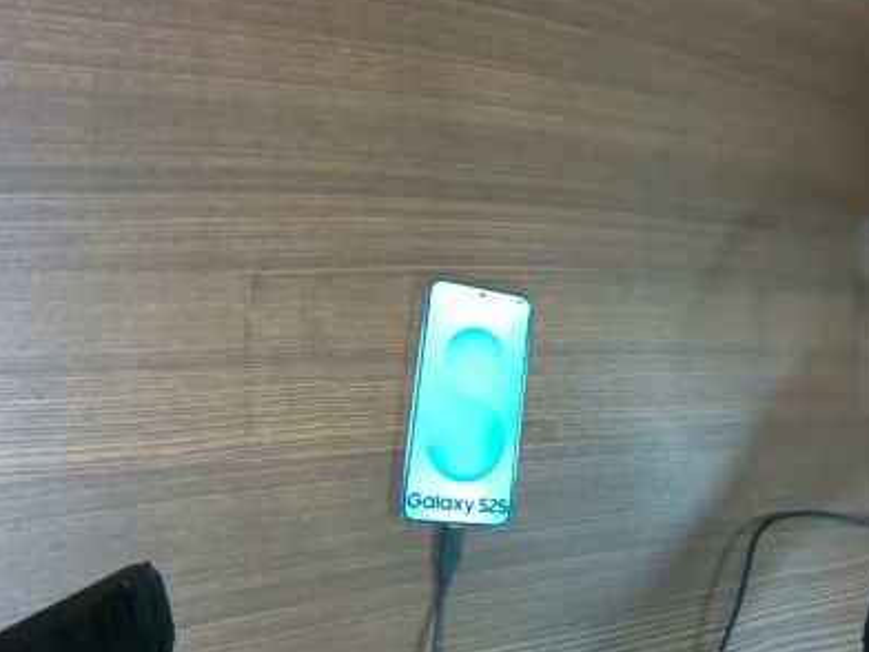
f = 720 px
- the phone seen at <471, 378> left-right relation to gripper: Left.
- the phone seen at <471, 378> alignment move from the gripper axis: Left: 0.036m / down: 0.138m.
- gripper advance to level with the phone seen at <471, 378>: 0.320m.
